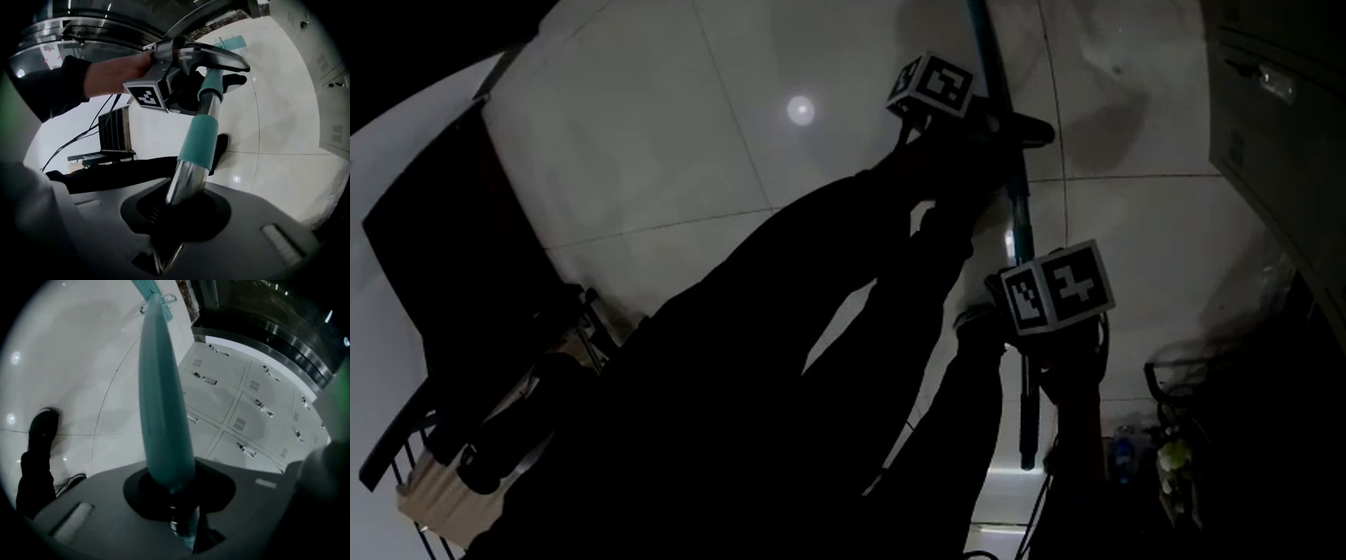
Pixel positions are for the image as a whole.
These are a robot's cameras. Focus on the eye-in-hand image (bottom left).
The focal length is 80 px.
Q: When you look at this picture and think about how far things are from the camera, which would you say is nearer, pixel <135, 361> or pixel <172, 478>? Reply in plain English.
A: Pixel <135, 361> and pixel <172, 478> differ in depth, and the closer of them is pixel <172, 478>.
Q: Is the distance from the camera to the flat mop @ <163, 400> smaller than the distance from the camera to pixel <232, 403>? Answer yes or no.
A: Yes.
Q: is the camera less than 10 cm away from pixel <103, 407>
Answer yes or no.
A: No.
Q: Does pixel <159, 431> sit beyond the 4 cm mark from the camera? Answer yes or no.
A: Yes.
Q: how far away is pixel <239, 455> from the camera in this shot
No need to be exact. Reply in plain English.
A: The distance between the camera and pixel <239, 455> comes out to 40 cm.
Q: Please tell me the depth of pixel <234, 420> as seen from the camera. No need to be exact. Reply in plain English.
A: Relative to the camera, pixel <234, 420> sits at a depth of 43 cm.
